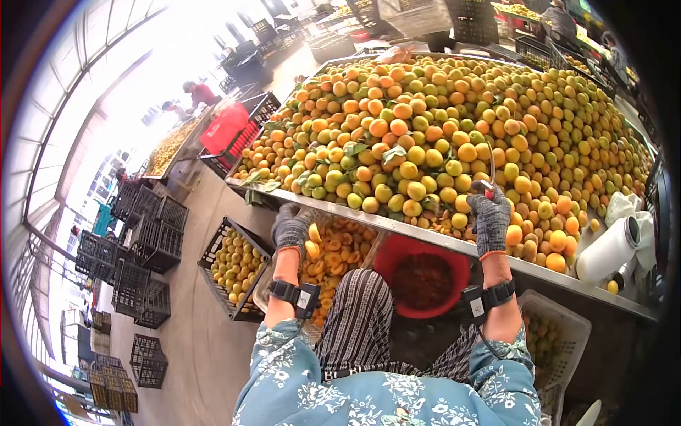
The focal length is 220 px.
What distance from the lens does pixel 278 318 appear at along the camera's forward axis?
1.207ft

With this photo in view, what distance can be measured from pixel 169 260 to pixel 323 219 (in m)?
1.688

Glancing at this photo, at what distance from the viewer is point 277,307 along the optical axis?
377 millimetres

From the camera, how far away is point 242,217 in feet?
4.708

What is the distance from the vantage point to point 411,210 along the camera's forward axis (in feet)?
1.596

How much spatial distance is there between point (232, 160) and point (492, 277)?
44.31 inches

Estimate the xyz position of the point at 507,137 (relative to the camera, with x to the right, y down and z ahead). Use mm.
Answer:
(493, -259, 458)

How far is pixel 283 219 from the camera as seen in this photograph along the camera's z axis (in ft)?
1.501

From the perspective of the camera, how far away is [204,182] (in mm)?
2014

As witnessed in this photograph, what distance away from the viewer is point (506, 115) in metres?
0.435

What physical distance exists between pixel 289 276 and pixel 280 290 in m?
0.033

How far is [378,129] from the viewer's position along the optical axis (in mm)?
548

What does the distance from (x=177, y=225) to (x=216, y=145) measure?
1347mm

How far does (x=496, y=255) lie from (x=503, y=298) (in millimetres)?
72

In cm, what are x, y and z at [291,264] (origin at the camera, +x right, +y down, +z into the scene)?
(-9.2, 7.3, 41.2)

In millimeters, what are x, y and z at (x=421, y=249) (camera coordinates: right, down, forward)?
(316, 89, 795)

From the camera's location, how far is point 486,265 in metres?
0.303
